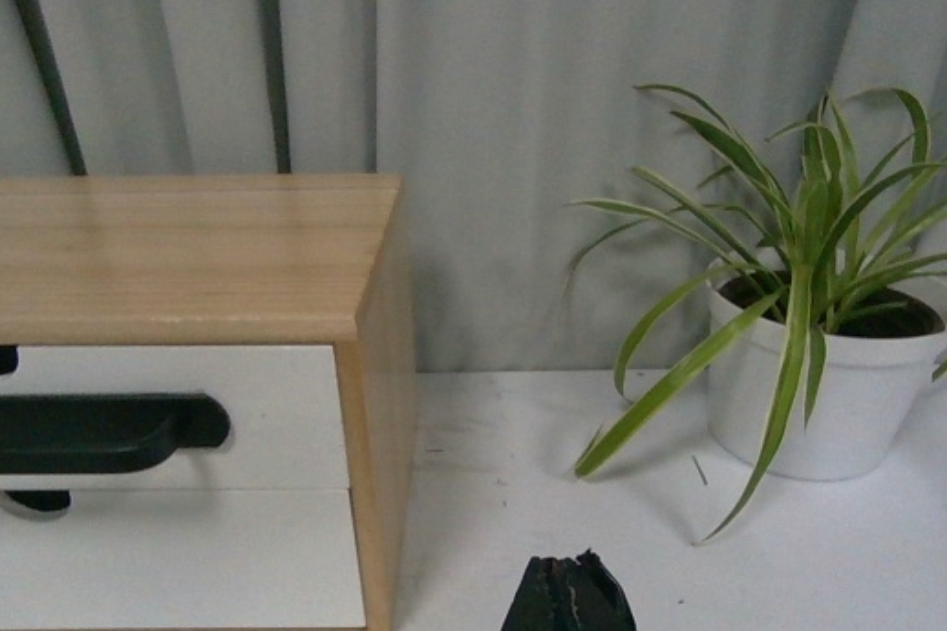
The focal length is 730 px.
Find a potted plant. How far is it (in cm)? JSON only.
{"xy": [843, 295], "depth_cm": 52.9}
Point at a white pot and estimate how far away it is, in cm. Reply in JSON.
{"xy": [872, 381], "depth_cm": 49.1}
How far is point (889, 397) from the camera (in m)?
0.505
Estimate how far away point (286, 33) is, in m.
0.517
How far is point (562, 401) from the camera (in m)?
0.655
